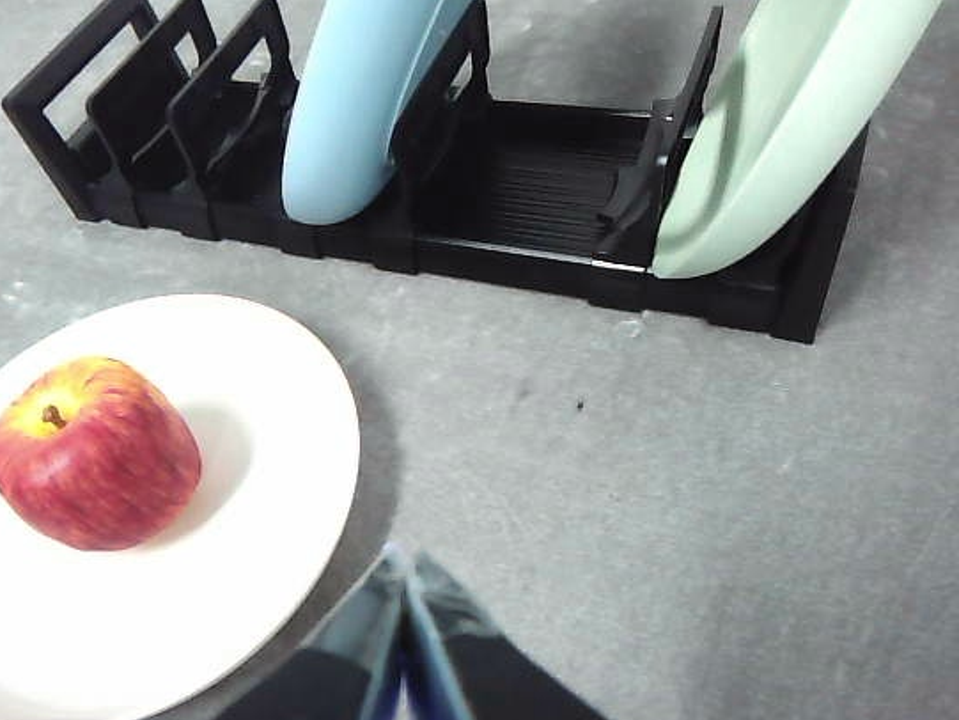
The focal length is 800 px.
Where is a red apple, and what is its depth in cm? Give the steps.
Pixel: (93, 451)
Edges: (25, 389), (164, 528)
Span in the image = sqrt((164 - 25)^2 + (528 - 389)^2) = 197 px
Real span ≈ 7.4 cm
Distance from the camera = focal length * real span / span in the image = 800 * 7.4 / 197 = 30.1 cm
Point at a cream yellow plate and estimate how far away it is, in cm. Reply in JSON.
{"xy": [268, 403], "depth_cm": 35.2}
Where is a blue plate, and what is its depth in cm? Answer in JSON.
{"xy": [358, 103], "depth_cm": 28.3}
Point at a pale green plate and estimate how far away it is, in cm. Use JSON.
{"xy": [793, 123], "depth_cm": 21.6}
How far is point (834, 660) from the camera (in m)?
0.256
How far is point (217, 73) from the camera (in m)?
0.397
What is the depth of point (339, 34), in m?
0.260
